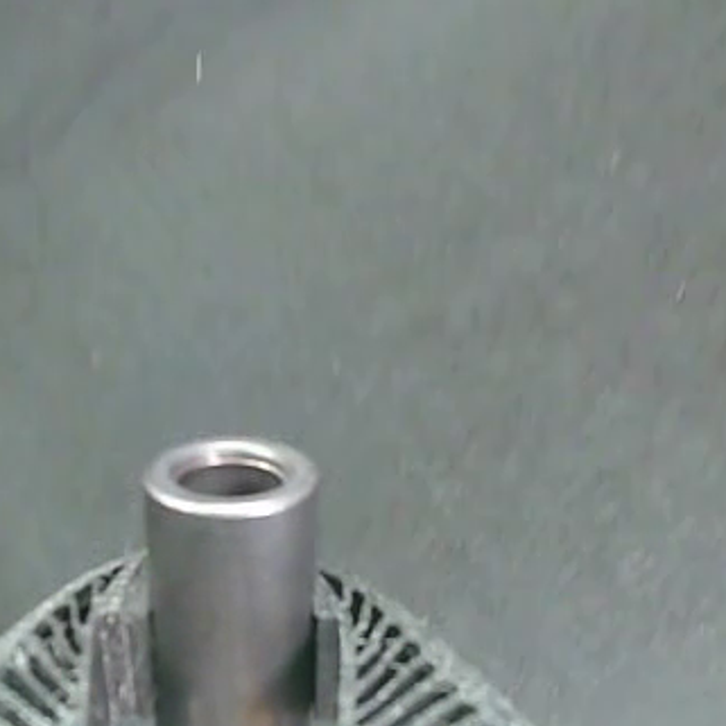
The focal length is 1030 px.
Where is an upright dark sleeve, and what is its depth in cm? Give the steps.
Pixel: (229, 543)
Opposite edges: (154, 610), (313, 610)
Size in the image = 313 - 154 = 159 px
True size ≈ 1.8 cm
Depth = focal length * true size / size in the image = 1030 * 1.8 / 159 = 11.7 cm
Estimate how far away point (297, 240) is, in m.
0.230
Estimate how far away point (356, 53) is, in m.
0.246
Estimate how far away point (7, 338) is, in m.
0.219
